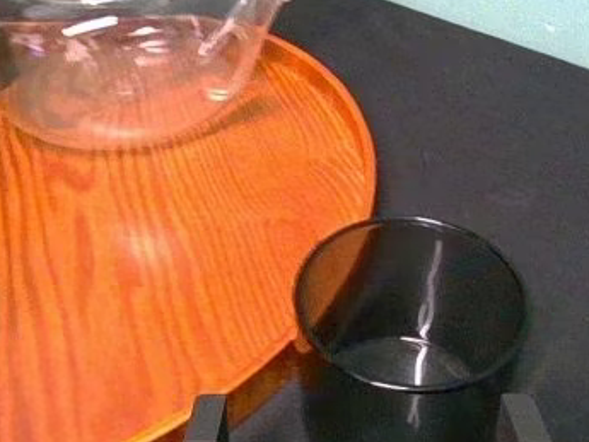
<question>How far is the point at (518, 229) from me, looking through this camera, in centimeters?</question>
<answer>29.3 cm</answer>
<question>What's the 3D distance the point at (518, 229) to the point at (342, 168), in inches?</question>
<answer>3.5 in</answer>
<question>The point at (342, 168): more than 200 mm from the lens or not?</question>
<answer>yes</answer>
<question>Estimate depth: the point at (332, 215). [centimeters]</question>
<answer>30.0 cm</answer>
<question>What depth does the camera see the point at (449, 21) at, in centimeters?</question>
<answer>46.9 cm</answer>
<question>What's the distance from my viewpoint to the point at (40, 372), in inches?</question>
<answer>9.6 in</answer>
